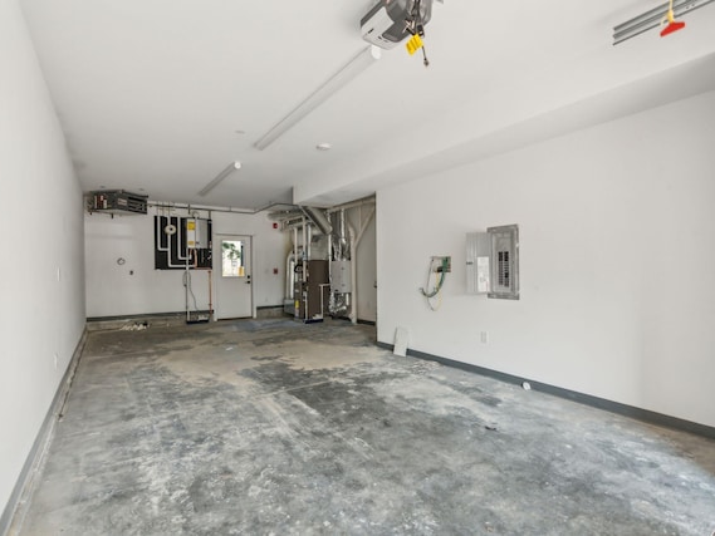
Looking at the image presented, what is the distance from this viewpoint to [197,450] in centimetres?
268

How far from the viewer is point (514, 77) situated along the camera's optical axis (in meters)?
3.12

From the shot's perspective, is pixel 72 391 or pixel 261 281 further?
pixel 261 281

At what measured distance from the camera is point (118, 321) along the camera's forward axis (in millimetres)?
8283

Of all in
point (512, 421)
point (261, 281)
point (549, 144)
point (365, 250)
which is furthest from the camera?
point (261, 281)

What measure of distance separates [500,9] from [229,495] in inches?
128

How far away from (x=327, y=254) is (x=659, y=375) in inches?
257

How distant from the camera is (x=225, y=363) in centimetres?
510

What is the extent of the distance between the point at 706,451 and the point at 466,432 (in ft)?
5.15

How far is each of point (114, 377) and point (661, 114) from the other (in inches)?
234

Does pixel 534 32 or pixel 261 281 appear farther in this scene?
pixel 261 281

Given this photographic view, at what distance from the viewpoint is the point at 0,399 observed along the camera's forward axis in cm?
187

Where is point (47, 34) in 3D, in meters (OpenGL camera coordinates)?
(-2.03, 1.53, -2.60)

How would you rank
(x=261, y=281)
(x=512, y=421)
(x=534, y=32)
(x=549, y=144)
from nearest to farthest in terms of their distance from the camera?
(x=534, y=32) → (x=512, y=421) → (x=549, y=144) → (x=261, y=281)

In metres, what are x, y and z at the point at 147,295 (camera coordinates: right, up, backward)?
(-4.62, -0.61, -8.65)

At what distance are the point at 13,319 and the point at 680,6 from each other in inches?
160

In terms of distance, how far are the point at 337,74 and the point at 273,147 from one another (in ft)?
6.44

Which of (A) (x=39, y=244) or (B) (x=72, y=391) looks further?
(B) (x=72, y=391)

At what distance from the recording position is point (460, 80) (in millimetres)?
3162

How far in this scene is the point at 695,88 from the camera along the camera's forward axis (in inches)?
102

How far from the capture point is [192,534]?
182 cm

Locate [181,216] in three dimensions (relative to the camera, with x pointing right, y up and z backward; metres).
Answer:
(-4.01, 1.18, -8.94)

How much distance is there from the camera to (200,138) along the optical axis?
4.52 metres
